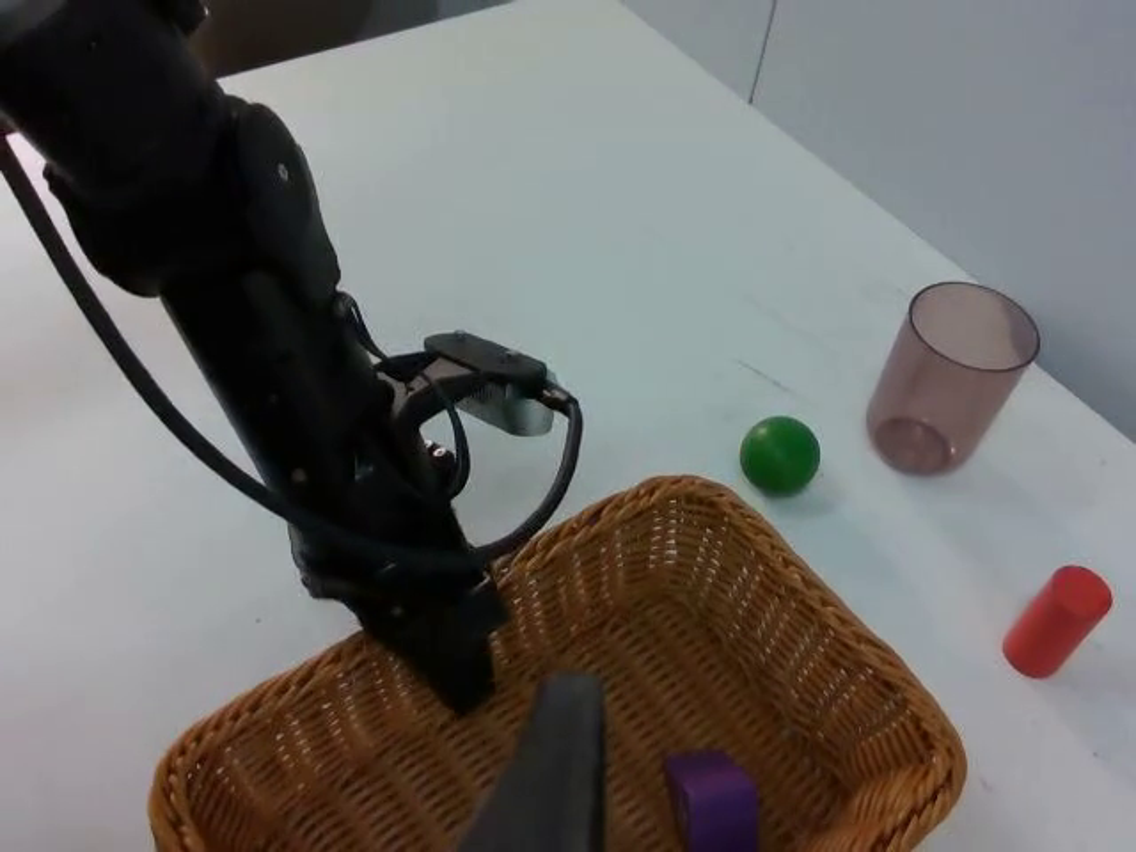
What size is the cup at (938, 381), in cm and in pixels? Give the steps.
Physical size ≈ 11.2 cm
Opposite edges: (886, 460), (997, 293)
Size in the image = √((997 − 886)² + (460 − 293)²) = 201 px
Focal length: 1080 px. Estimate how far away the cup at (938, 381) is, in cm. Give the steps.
Depth = focal length × physical size ÷ size in the image = 1080 × 11.2 ÷ 201 = 60.2 cm
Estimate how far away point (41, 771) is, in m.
0.475
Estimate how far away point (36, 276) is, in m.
0.677
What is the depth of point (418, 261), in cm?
72.6
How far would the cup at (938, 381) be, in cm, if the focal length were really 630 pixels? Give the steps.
Depth = focal length × physical size ÷ size in the image = 630 × 11.2 ÷ 201 = 35.1 cm
